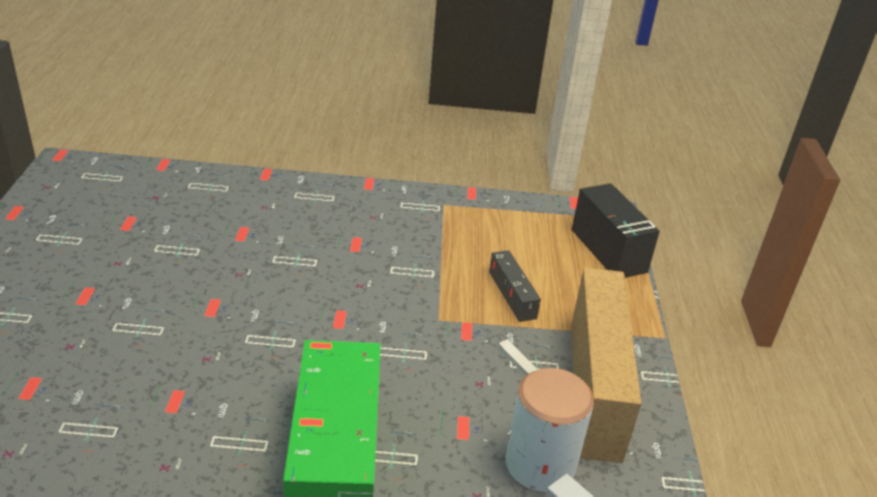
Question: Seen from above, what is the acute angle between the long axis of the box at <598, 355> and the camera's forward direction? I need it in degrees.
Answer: 2

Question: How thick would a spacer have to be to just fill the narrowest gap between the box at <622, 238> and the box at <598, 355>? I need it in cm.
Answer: 10.4

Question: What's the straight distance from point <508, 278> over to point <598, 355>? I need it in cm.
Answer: 21.9

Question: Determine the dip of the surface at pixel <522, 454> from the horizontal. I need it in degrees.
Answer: 90

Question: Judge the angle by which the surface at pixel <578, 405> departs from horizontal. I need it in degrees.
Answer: 0

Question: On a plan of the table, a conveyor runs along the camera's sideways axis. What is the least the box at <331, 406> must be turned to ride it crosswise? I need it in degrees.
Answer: 4

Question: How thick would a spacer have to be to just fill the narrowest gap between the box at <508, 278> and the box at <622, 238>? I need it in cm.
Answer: 13.4

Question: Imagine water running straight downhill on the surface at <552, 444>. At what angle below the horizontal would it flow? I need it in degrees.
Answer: 90

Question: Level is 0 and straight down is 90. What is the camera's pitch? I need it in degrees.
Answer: 36

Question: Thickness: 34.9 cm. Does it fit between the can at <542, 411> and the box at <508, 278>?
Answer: No

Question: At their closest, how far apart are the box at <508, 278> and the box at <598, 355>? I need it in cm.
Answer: 4.2

